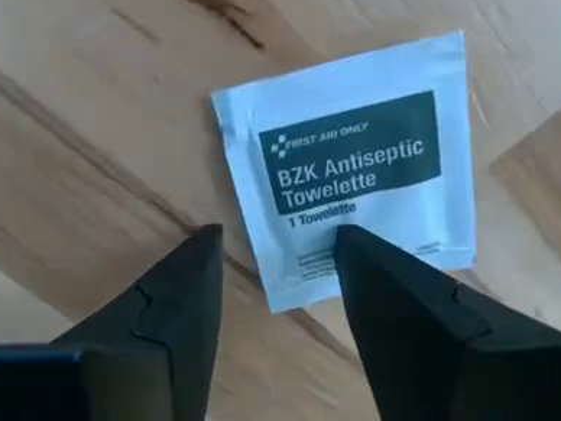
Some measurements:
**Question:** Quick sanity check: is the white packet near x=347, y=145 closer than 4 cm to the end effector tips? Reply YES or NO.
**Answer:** YES.

